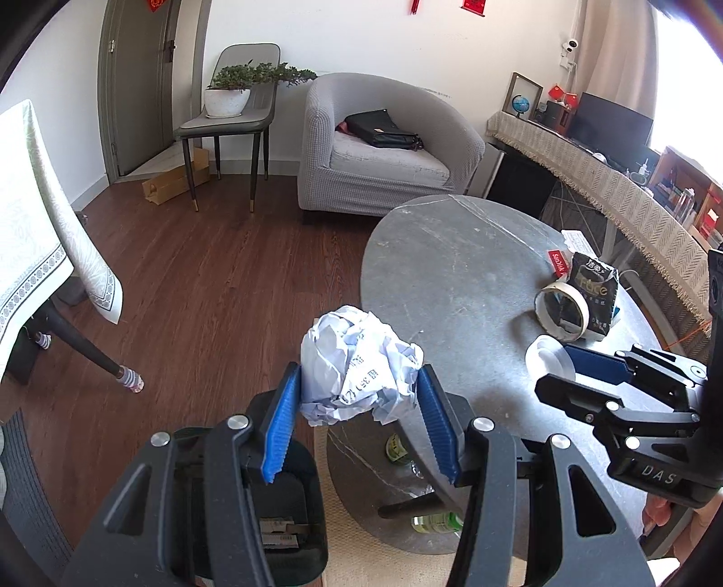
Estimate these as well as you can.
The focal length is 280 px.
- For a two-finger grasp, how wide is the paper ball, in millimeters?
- 52 millimeters.
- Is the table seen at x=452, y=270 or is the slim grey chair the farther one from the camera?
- The slim grey chair.
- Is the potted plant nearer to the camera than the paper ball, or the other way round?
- The paper ball.
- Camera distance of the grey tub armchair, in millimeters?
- 1028 millimeters.
